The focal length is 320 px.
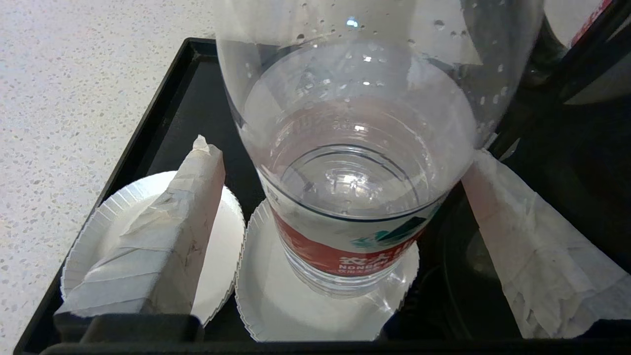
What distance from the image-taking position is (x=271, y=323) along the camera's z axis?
0.498ft

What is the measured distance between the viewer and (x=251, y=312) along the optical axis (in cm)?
15.4

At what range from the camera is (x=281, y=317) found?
0.15 metres

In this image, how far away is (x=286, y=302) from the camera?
0.15m

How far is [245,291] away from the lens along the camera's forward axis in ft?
0.52

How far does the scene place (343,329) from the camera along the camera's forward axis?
14.9 centimetres

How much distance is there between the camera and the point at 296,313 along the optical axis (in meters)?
0.15

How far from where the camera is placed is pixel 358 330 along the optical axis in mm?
150
